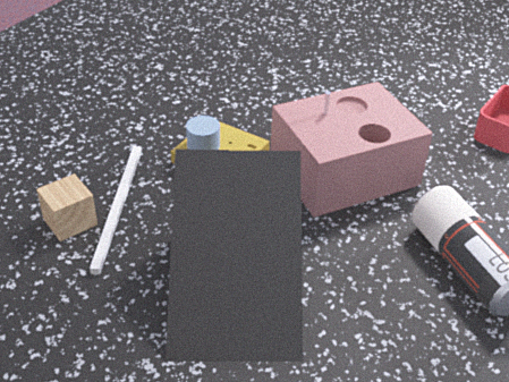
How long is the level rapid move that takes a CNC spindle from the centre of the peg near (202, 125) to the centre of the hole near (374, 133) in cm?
19.1
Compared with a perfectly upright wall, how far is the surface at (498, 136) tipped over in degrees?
0
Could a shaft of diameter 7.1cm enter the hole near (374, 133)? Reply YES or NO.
NO
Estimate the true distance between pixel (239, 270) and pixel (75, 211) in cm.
18.6
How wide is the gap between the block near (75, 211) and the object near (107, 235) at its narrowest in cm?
1.1
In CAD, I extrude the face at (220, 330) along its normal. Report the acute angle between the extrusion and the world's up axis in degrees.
35
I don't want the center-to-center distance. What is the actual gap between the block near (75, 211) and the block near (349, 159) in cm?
21.1
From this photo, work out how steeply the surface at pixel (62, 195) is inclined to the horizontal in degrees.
0
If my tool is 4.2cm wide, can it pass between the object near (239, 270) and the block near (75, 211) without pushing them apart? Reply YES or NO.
YES
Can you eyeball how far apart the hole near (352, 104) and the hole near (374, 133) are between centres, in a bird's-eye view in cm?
5.6
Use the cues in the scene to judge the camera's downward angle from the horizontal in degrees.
41
